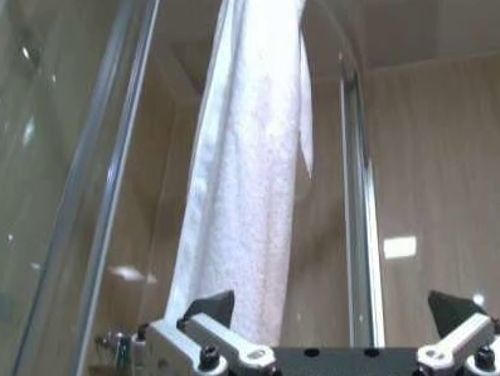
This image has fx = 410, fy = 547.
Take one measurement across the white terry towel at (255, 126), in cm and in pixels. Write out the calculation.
Physical span ≈ 21.0 cm
Edges: (199, 117), (311, 136)
Span in the image = √((311 − 199)² + (136 − 117)²) = 114 px
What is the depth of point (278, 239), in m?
0.587
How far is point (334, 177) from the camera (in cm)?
157.2
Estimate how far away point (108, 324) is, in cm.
129.8
